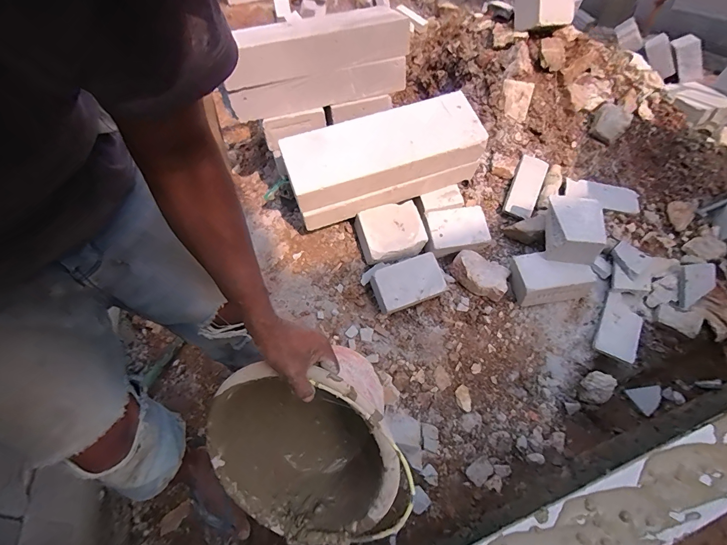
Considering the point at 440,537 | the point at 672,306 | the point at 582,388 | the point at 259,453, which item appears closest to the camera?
the point at 259,453

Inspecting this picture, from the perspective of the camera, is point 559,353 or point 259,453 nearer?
point 259,453

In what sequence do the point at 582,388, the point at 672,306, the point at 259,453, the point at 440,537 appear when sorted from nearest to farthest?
the point at 259,453 < the point at 440,537 < the point at 582,388 < the point at 672,306

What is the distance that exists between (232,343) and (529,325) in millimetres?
912

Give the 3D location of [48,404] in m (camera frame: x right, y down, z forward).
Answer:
(-0.374, 0.157, 0.421)

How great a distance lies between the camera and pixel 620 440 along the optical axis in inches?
38.88

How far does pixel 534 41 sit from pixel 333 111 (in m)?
0.83

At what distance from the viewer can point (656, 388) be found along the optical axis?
1127 millimetres

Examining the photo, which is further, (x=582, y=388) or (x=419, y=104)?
(x=419, y=104)

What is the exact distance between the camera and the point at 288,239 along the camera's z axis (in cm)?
134.9

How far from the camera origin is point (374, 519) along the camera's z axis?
1.649 ft

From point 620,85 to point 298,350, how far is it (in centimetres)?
173.5

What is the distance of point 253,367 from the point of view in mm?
510

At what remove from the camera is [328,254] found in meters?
1.28

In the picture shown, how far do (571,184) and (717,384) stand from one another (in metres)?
0.79

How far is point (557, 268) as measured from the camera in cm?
108.8

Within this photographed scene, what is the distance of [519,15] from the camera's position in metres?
1.44

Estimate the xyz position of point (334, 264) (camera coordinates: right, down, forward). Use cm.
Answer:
(-10.2, -2.7, 125.7)

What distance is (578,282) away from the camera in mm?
1066

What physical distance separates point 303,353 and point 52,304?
305 millimetres

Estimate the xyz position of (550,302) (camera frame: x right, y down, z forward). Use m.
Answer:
(0.610, 0.099, 1.154)

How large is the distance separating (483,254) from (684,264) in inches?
26.16

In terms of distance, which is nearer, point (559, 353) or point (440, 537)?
point (440, 537)
